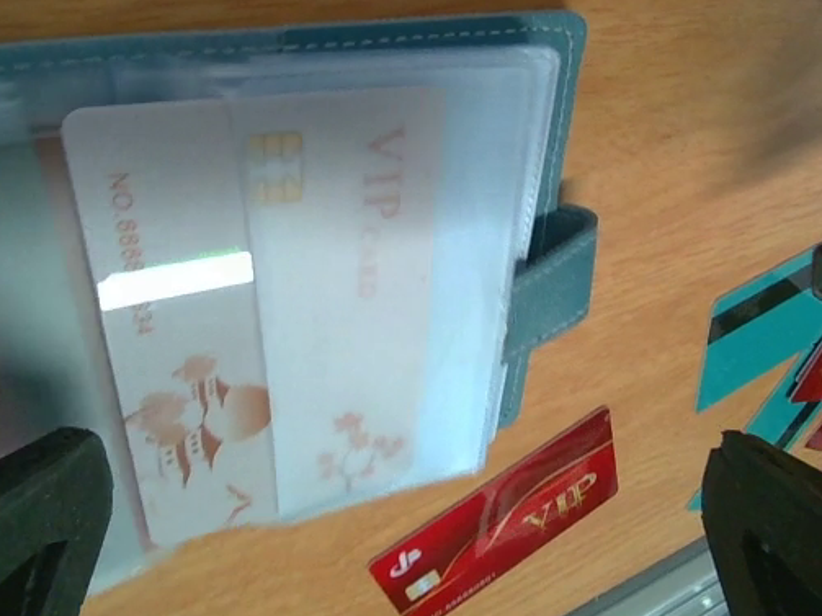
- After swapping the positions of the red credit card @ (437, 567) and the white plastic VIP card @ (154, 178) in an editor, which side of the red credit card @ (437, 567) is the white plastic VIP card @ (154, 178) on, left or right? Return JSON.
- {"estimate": "right"}
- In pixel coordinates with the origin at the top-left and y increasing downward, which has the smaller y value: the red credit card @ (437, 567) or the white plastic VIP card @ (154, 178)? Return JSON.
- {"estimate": "the white plastic VIP card"}
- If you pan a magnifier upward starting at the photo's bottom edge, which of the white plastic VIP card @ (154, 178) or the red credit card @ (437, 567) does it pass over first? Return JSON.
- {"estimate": "the red credit card"}
